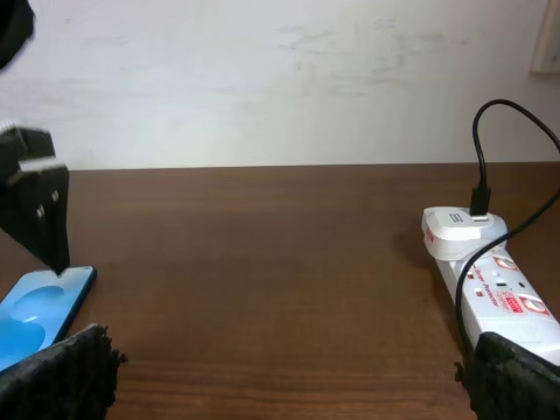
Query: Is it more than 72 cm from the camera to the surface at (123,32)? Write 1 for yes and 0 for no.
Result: 0
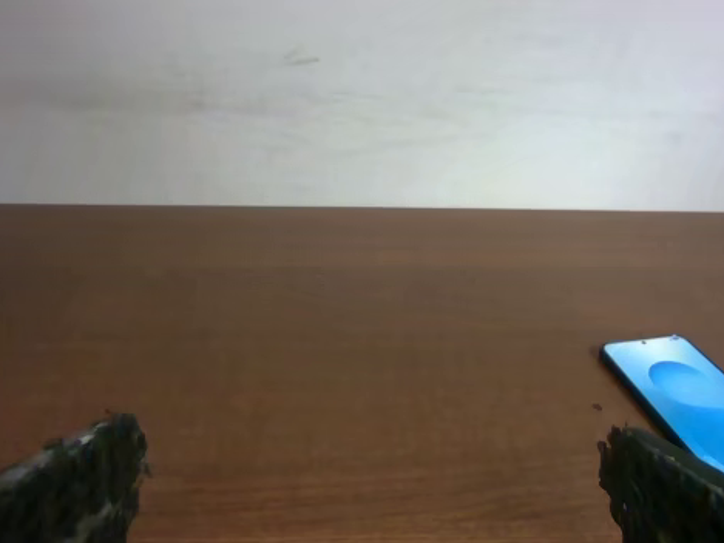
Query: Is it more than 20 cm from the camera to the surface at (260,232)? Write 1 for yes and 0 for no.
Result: 1
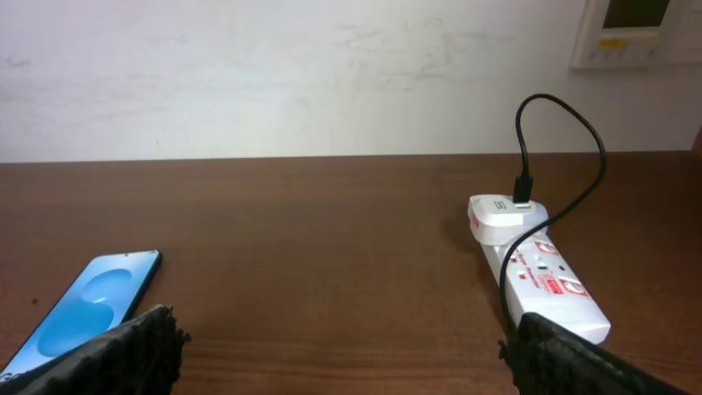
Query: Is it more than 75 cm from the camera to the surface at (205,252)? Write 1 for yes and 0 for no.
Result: 0
